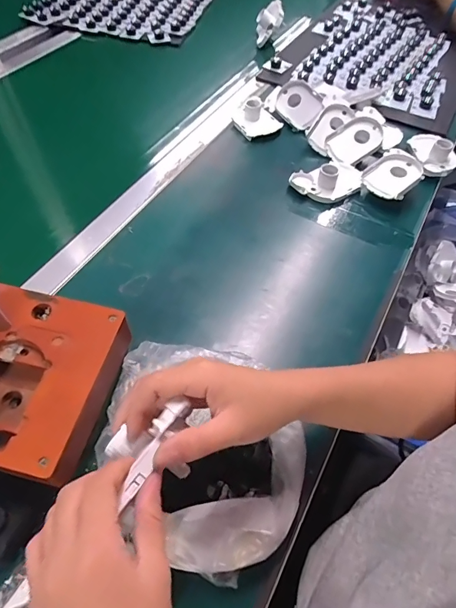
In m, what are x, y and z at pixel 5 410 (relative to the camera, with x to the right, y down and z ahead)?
(-0.198, 0.095, 0.349)

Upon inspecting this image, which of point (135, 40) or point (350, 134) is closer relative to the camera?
point (350, 134)

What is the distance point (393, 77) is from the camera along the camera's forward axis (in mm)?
740

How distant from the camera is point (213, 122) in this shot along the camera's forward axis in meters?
0.659

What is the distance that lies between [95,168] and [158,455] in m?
0.924

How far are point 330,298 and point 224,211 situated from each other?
0.640ft

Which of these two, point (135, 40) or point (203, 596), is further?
point (135, 40)

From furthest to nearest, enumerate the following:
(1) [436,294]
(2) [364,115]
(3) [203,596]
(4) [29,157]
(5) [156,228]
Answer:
(4) [29,157] → (1) [436,294] → (2) [364,115] → (5) [156,228] → (3) [203,596]

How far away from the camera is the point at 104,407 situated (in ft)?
1.237

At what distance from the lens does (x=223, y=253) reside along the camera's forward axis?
0.508 metres

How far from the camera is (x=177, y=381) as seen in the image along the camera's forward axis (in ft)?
0.843

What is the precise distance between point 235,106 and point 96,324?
0.489 m

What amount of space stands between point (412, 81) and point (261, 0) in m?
0.710

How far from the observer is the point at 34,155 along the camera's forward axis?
90.5cm

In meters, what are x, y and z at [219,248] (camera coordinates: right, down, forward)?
(-0.011, -0.072, 0.509)

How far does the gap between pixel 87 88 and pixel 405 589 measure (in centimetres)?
100.6

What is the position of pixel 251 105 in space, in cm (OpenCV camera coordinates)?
(3.9, -32.6, 64.4)

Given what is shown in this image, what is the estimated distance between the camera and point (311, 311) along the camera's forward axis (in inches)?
18.11

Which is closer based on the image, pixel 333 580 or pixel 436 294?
pixel 333 580

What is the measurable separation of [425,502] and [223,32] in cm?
137.3

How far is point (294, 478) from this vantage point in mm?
344

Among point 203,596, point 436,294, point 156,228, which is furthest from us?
point 436,294

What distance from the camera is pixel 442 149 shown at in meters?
0.588
